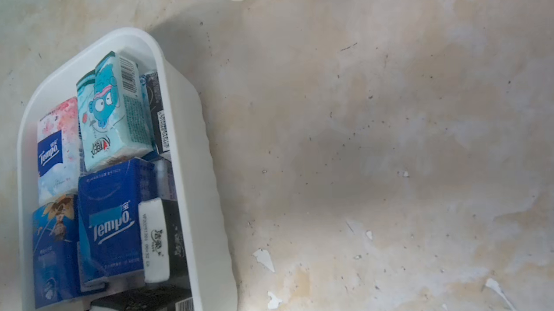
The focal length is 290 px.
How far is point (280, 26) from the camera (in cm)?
24.0
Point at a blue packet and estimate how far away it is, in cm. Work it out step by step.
Location: (114, 188)
Opposite edges: (117, 164), (118, 275)
Span in pixels = sqrt((118 - 117)**2 + (275 - 164)**2) = 111 px
True span ~ 7.1 cm
Depth = focal length * true span / span in pixels = 290 * 7.1 / 111 = 18.5 cm
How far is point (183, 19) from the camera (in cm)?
28.3
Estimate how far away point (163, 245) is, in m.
0.179
